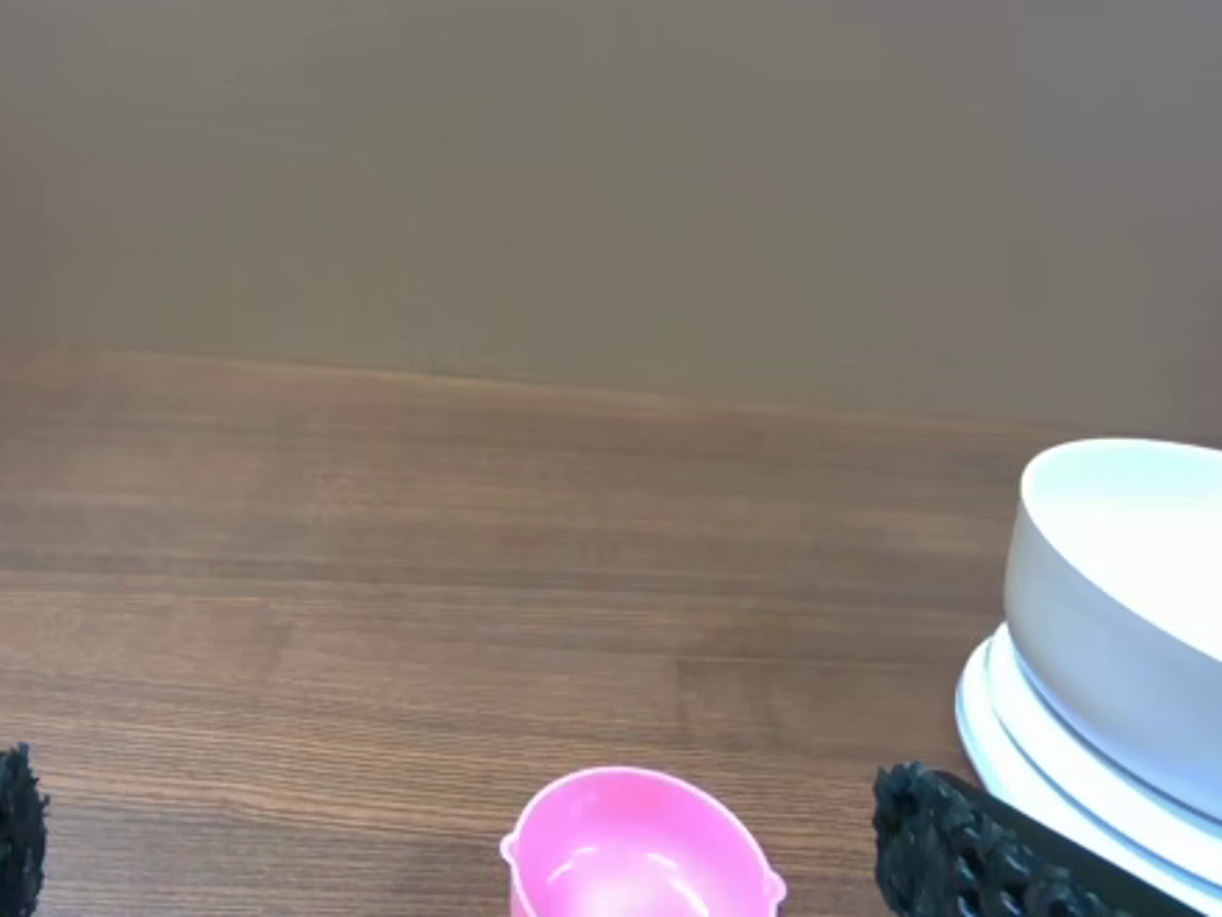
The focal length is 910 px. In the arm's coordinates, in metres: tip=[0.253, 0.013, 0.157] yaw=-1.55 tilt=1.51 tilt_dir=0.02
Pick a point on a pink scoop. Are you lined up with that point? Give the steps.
Pink scoop: at (651, 890)
Spot straight below the gripper: below the image
Offset right in the image ≈ 0.062 m
Offset up in the image ≈ 0.113 m
Image right, in the arm's axes = (cos(yaw), sin(yaw)) = (cos(-1.55), sin(-1.55)) = (0.021, -1.000)
Image up, in the arm's axes = (-sin(yaw), cos(yaw)) = (1.000, 0.021)
Move = offset right × image right + offset up × image up = 0.062 × (0.021, -1.000) + 0.113 × (1.000, 0.021) = (0.114, -0.060) m
Target = tip + move = (0.253, 0.013) + (0.114, -0.060) = (0.367, -0.047) m
Length of the move = √(0.114² + (-0.060)²) = 0.129 m
Lined up (within 0.02 m)? 0.129 ≥ 0.02, so no
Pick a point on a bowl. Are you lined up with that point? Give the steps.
Bowl: at (1187, 571)
Spot straight below the gripper: below the image
Offset right in the image ≈ 0.291 m
Offset up in the image ≈ 0.231 m
Image right, in the arm's axes = (cos(yaw), sin(yaw)) = (cos(-1.55), sin(-1.55)) = (0.021, -1.000)
Image up, in the arm's axes = (-sin(yaw), cos(yaw)) = (1.000, 0.021)
Move = offset right × image right + offset up × image up = 0.291 × (0.021, -1.000) + 0.231 × (1.000, 0.021) = (0.237, -0.286) m
Target = tip + move = (0.253, 0.013) + (0.237, -0.286) = (0.490, -0.273) m
Length of the move = √(0.237² + (-0.286)²) = 0.371 m
Lined up (within 0.02 m)? 0.371 ≥ 0.02, so no
